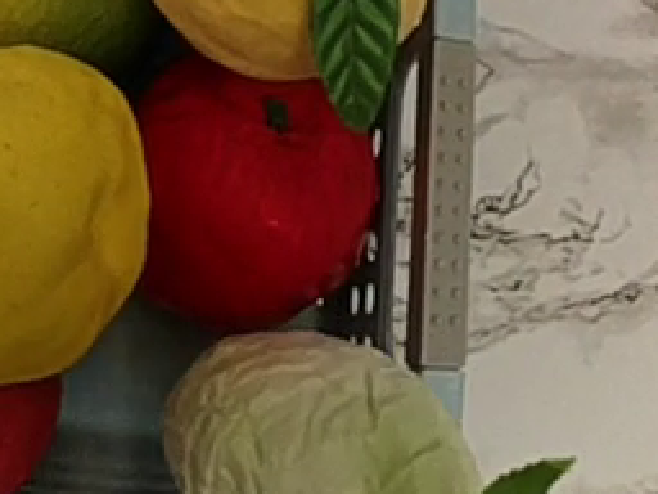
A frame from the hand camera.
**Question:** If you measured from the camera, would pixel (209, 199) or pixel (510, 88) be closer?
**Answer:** pixel (209, 199)

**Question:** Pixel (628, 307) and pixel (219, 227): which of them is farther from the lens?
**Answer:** pixel (628, 307)

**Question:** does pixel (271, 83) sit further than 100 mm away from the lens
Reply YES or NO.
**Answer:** YES

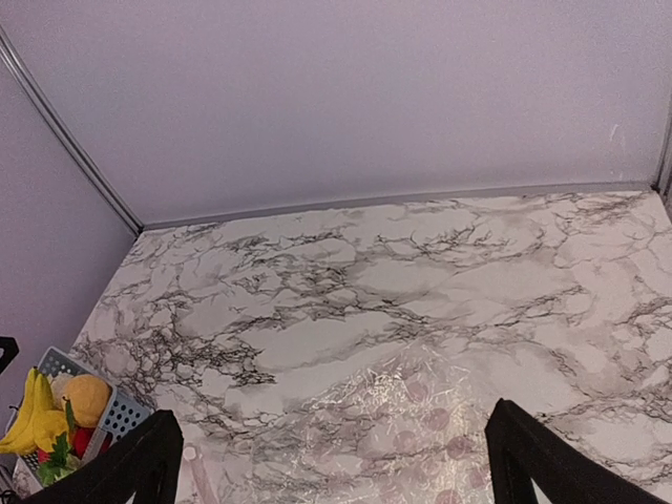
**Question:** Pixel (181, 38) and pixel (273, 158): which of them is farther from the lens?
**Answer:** pixel (273, 158)

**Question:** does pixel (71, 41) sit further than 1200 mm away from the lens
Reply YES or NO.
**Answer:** NO

